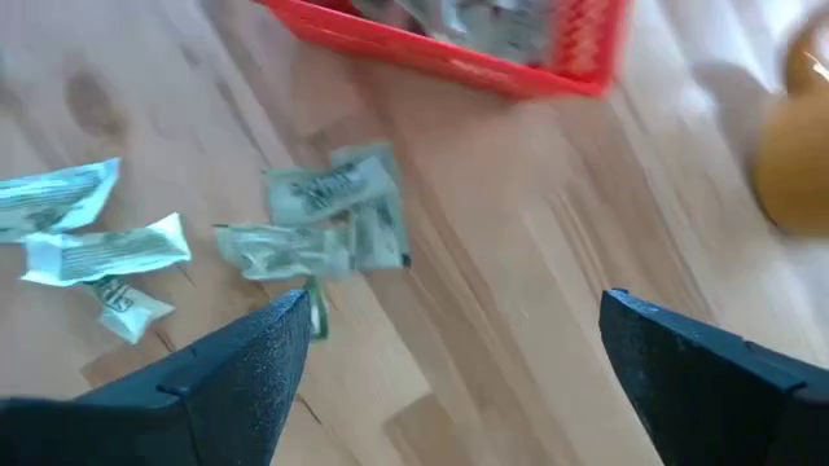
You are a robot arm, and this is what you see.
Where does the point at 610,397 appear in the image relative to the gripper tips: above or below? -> The point at 610,397 appears below the gripper tips in the image.
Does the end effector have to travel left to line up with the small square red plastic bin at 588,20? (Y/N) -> N.
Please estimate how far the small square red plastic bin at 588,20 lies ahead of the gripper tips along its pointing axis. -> Close to 118 mm.
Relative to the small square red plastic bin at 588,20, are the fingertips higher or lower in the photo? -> The fingertips are lower in the photo.
